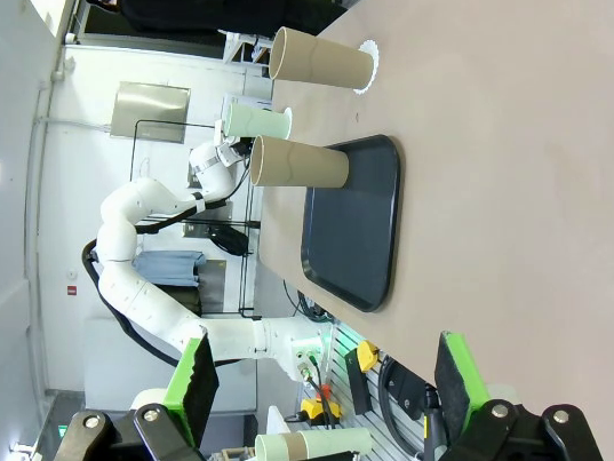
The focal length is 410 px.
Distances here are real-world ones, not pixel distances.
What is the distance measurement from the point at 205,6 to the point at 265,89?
2.39 meters

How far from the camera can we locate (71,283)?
3.91 meters

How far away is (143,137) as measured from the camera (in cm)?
408.5

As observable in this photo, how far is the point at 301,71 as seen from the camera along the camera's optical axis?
61.2 cm

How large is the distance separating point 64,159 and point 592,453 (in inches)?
183.00

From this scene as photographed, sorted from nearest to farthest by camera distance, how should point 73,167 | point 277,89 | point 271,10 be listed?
point 277,89, point 271,10, point 73,167

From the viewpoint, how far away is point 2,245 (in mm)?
2893

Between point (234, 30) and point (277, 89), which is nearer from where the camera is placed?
point (277, 89)

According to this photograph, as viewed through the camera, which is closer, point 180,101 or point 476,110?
point 476,110

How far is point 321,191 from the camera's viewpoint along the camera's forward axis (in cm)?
81.7

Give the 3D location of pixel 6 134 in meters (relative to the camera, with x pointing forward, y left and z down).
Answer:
(2.762, 2.515, -0.801)

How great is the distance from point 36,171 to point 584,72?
441.8 centimetres

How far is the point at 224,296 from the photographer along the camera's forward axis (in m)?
4.56

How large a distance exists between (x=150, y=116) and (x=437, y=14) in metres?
4.15

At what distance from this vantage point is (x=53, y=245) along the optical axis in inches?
150.64

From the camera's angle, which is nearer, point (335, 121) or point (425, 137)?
point (425, 137)

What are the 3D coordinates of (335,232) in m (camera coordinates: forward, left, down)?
(0.747, -0.051, 0.004)

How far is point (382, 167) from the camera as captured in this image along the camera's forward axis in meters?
0.60

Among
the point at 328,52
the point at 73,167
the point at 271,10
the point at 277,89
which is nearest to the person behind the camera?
the point at 328,52

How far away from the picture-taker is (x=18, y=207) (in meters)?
3.26

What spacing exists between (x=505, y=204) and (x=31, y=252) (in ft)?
14.29

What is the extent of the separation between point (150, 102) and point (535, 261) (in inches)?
173.74

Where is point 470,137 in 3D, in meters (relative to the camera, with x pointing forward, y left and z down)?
(0.431, -0.182, -0.103)
